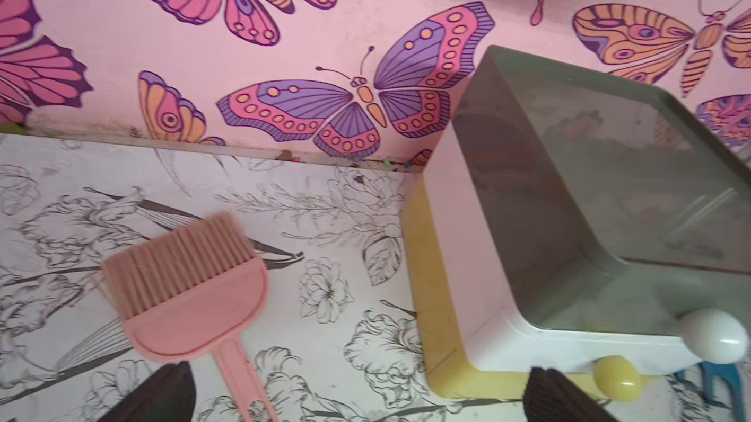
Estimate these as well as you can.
To center on the white knob, the arm must translate right.
To center on the pink hand brush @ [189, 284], the arm must translate left.
The distance from the camera to the pink hand brush is 0.318 m.
The approach depth from the fingertips to the white knob is about 0.081 m.
